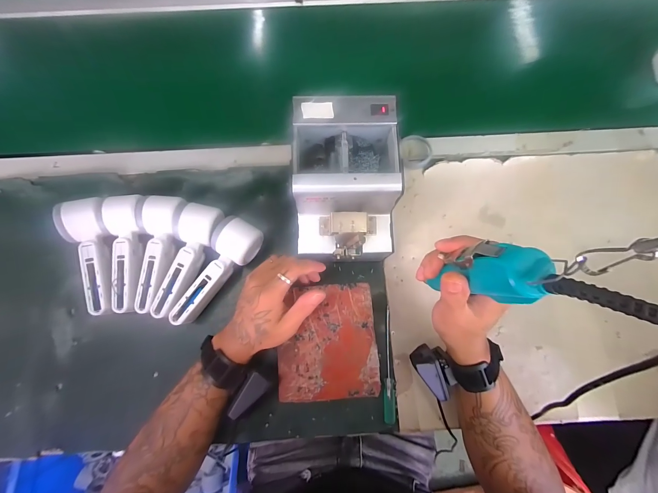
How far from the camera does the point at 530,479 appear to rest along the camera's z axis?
319mm

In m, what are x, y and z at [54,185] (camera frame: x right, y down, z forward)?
(-0.428, -0.094, 0.446)

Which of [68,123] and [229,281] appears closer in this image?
[229,281]

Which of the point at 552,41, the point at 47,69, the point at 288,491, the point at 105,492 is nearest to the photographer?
the point at 105,492

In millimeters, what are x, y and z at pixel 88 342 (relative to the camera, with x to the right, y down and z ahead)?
(-339, 135, 404)

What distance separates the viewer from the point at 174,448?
32.6 centimetres

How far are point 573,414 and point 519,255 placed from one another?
0.363 metres

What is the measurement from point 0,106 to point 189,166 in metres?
0.769

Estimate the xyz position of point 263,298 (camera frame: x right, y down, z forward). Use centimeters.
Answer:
(-7.6, 6.1, 33.1)

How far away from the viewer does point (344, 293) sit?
389mm

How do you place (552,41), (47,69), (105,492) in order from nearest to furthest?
(105,492) < (47,69) < (552,41)

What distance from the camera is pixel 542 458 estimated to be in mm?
326

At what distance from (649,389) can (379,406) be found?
36.8 cm

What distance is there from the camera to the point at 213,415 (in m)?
0.352

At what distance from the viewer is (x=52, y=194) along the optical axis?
446 mm

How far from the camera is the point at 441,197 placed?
458 mm

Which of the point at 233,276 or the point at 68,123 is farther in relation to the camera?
the point at 68,123

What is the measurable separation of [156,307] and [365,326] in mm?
280

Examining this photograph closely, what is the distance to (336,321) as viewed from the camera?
382 millimetres

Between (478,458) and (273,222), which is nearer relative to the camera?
(478,458)

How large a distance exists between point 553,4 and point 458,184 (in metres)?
1.053

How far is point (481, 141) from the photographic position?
479mm

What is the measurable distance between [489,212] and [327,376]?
1.159 feet
